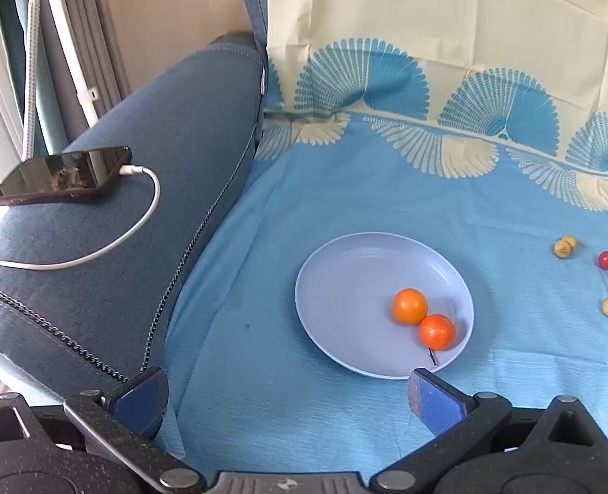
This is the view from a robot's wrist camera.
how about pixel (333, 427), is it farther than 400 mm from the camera no
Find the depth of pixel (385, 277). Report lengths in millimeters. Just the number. 413
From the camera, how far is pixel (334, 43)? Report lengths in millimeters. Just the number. 593
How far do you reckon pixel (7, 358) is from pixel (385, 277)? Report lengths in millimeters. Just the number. 377
